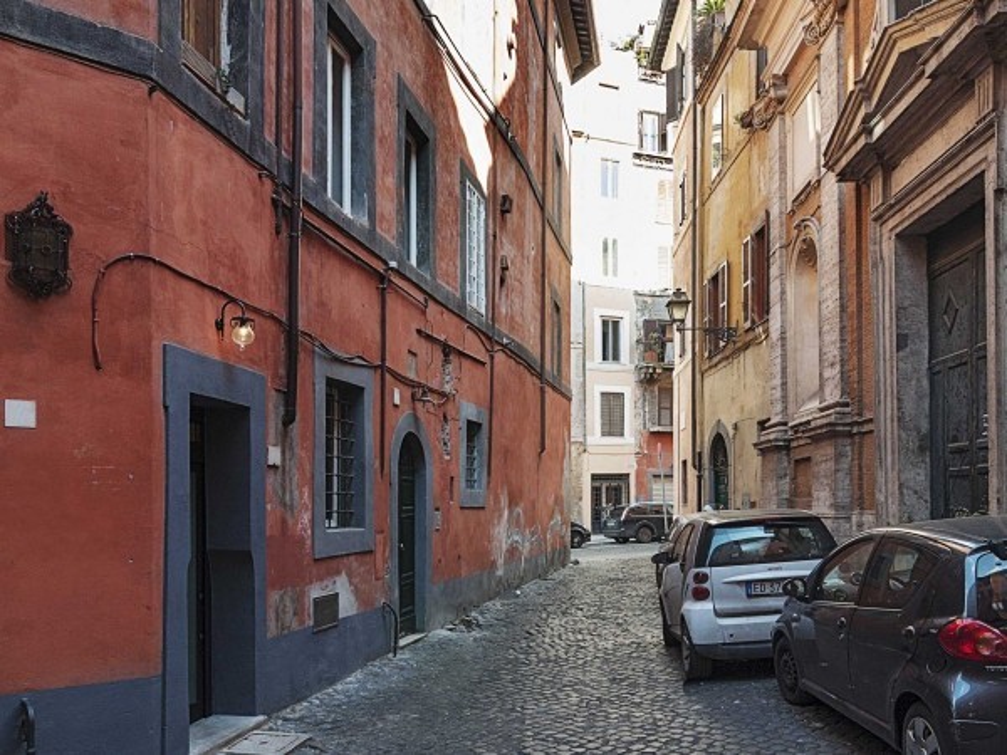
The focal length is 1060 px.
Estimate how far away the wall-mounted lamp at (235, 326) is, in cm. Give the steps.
Edges: (219, 310), (255, 337)
True span ≈ 30.4 cm
Span in pixels = √((255 − 219)² + (337 − 310)²) = 45 px
Depth = focal length × true span ÷ span in pixels = 1060 × 30.4 ÷ 45 = 716.1 cm
